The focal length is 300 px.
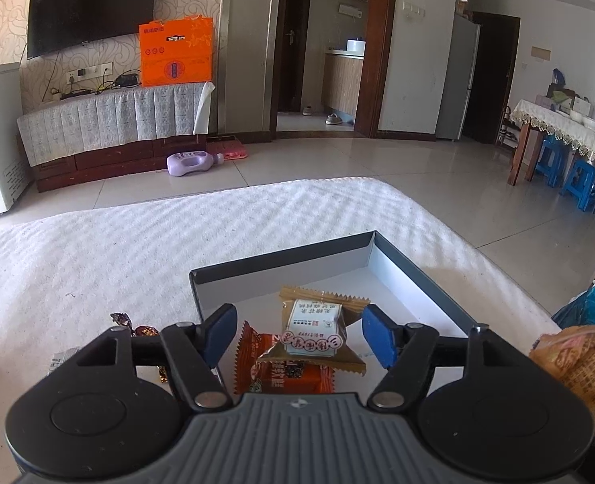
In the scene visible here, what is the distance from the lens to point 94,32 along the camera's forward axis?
1225mm

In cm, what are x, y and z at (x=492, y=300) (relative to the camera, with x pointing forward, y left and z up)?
(26.4, -20.6, -6.2)

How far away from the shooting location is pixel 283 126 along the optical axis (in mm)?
2646

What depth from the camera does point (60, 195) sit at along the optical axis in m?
1.341

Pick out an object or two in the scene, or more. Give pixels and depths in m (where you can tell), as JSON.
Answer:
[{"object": "orange packet", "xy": [285, 370], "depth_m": 0.172}, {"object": "white label", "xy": [317, 330]}, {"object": "blue plastic bag", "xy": [594, 305]}, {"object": "shallow grey box", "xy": [418, 277], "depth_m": 0.237}]

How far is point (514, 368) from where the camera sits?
60 mm

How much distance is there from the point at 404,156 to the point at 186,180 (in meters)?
1.738

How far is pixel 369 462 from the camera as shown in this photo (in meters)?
0.041

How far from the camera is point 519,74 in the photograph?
292.8 cm

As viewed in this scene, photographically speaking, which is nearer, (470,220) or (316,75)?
(470,220)

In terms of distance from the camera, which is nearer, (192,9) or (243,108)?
(192,9)

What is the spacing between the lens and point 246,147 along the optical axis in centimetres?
209.0

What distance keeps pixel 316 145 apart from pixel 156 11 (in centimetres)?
160.4

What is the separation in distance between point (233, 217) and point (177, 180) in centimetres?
135.1

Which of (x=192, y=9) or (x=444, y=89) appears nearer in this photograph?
(x=192, y=9)

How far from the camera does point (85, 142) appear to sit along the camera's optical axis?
4.412 feet

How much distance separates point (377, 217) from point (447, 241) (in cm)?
10.0

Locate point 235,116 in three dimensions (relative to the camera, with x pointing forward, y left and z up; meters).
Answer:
(2.042, 0.457, 0.918)
